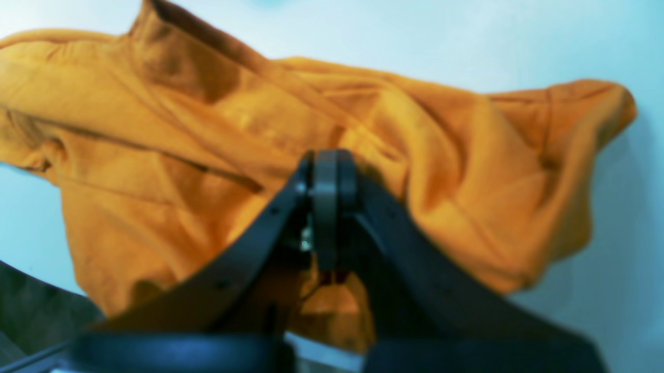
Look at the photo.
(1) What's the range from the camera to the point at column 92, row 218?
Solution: 0.149 m.
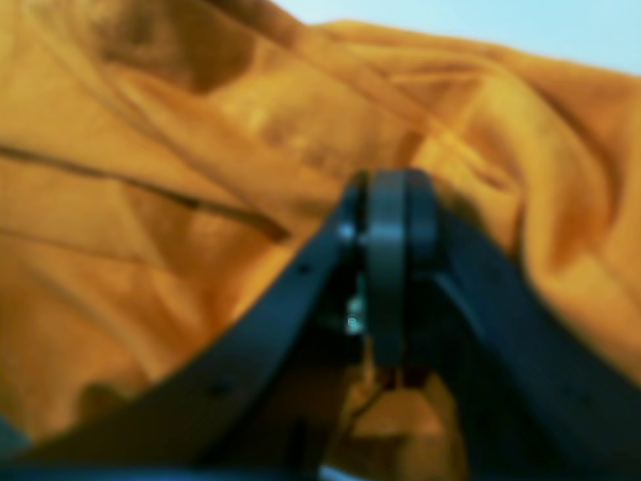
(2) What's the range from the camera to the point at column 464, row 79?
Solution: 0.115 m.
